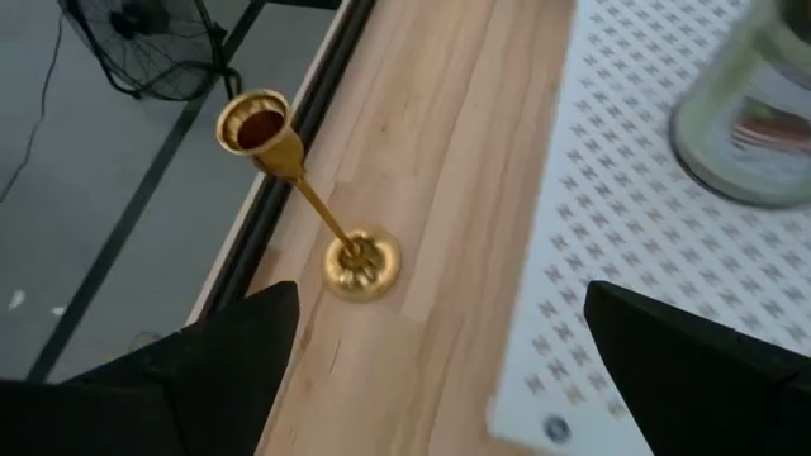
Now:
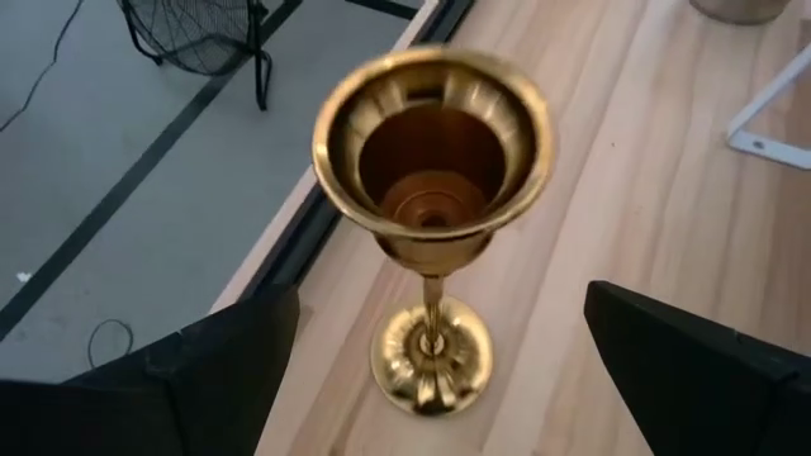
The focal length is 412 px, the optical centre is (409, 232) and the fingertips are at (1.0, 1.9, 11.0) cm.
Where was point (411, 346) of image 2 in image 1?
[342, 258]
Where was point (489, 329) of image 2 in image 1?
[397, 238]
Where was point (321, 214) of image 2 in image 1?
[274, 192]
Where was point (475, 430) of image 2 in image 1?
[395, 301]
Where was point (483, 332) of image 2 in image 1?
[391, 240]
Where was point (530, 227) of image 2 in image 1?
[421, 174]
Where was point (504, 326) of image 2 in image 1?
[407, 233]
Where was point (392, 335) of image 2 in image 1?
[331, 258]
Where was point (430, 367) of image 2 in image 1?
[356, 265]
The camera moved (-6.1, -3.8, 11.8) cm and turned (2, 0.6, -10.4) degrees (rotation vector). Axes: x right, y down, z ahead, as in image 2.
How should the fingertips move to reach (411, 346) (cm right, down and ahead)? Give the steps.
In image 1: (342, 258)
Lens distortion: small
Without the rotation = (342, 258) rotated by (-2, -0.6, 10.4) degrees = (333, 259)
Disparity in y = 259 − 346 = -87 px
Pixels from centre = 259 − 232 = 27 px
Depth = (focal length × move down − pixels from centre × move ahead) ÷ disparity = (412 × (-3.8) − 27 × 11.8) ÷ (-87) = (-1565.6 − 318.6) ÷ (-87) = -1884.2 ÷ (-87) = 21.7 cm
Right of the camera = (x − centre x) × depth ÷ focal length = (411 − 409) × 21.7 ÷ 412 = 0.1 cm
Down from the camera = (y − centre y) × depth ÷ focal length = (346 − 232) × 21.7 ÷ 412 = 6.0 cm
Offset = (right, down, depth) − fingertips = (0.1, 6.0, 21.7) − (1.0, 1.9, 11.0) = (-0.9, 4.1, 10.7) cm
Between the fingers? no
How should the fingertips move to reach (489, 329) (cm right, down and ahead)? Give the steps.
In image 1: (397, 238)
Lens distortion: small
Without the rotation = (397, 238) rotated by (-2, -0.6, 10.4) degrees = (390, 250)
Disparity in x = 390 − 489 = -99 px
Pixels from centre = 390 − 409 = -19 px
Depth = (focal length × move right − pixels from centre × move ahead) ÷ disparity = (412 × (-6.1) − (-19) × 11.8) ÷ (-99) = (-2513.2 − (-224.2)) ÷ (-99) = -2289 ÷ (-99) = 23.1 cm
Right of the camera = (x − centre x) × depth ÷ focal length = (489 − 409) × 23.1 ÷ 412 = 4.5 cm
Down from the camera = (y − centre y) × depth ÷ focal length = (329 − 232) × 23.1 ÷ 412 = 5.4 cm
Offset = (right, down, depth) − fingertips = (4.5, 5.4, 23.1) − (1.0, 1.9, 11.0) = (3.5, 3.5, 12.1) cm
Between the fingers? no
